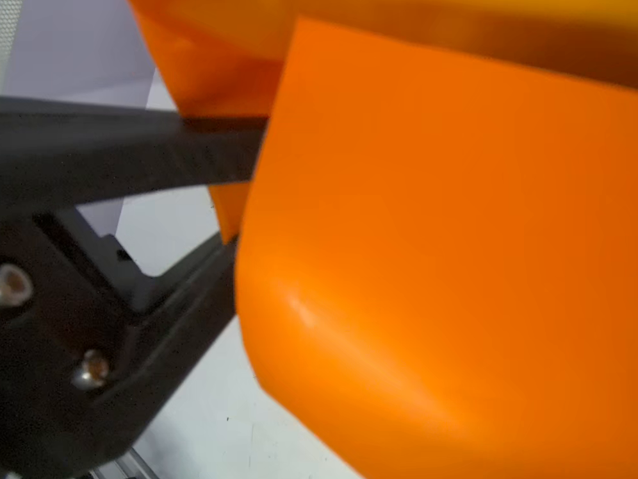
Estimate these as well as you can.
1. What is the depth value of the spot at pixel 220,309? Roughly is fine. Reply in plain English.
I'd say 10cm.
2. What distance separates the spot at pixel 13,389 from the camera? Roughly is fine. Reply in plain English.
Around 8cm.
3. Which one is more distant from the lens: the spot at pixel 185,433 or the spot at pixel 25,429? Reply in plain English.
I think the spot at pixel 185,433.
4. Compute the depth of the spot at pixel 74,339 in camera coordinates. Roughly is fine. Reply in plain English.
Its depth is about 9cm.
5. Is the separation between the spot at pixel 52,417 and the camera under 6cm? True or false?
False.
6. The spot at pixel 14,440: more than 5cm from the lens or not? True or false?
True.
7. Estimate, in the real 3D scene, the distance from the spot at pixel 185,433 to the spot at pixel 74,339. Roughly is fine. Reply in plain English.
I get 33cm.
